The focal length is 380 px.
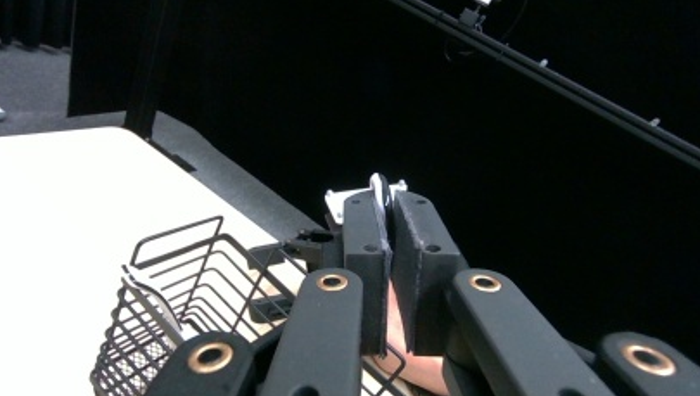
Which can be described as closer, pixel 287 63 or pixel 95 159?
pixel 95 159

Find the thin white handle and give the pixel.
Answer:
(381, 187)

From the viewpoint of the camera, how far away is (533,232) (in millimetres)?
1130

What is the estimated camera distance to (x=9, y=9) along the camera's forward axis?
1828mm

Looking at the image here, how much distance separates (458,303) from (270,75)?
4.649 feet

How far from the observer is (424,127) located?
46.57 inches

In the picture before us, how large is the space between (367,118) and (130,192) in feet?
2.965

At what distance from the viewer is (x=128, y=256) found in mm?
378

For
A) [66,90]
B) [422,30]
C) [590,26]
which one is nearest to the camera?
[590,26]

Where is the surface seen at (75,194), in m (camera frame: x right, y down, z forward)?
(-0.306, -0.004, 0.415)

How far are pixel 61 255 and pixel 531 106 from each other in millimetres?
1075

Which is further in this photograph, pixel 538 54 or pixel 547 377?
pixel 538 54

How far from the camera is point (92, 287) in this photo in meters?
0.333

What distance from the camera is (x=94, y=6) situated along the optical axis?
1206 millimetres

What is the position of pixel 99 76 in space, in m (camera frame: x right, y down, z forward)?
(-0.900, -0.435, 1.338)

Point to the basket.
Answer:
(178, 275)

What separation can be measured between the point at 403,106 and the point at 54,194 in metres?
0.971

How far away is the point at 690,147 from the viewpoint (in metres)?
0.906

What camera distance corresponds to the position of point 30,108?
5.222ft
